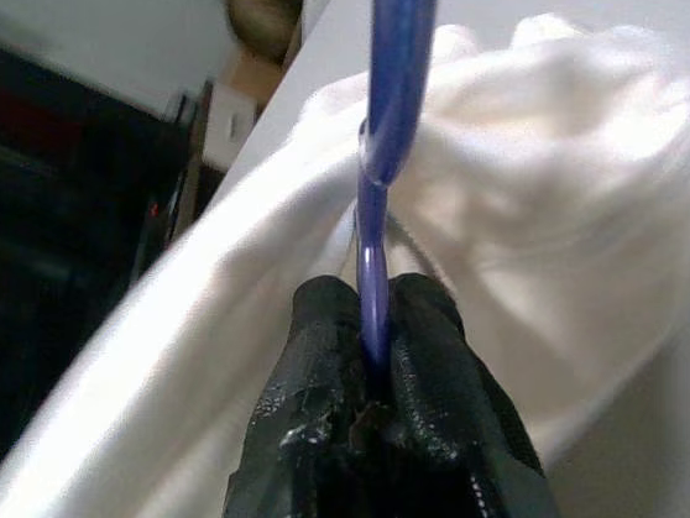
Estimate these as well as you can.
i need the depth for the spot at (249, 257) 9.9 cm
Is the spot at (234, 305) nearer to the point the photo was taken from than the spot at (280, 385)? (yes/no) no
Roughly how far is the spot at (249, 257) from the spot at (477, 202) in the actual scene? 6.4 cm
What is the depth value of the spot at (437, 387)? 6.3 cm
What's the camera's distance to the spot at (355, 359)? 7.1 cm
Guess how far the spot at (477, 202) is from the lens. 13.1 cm
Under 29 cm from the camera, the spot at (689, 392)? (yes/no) yes
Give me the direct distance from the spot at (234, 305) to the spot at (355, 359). 3.7 cm
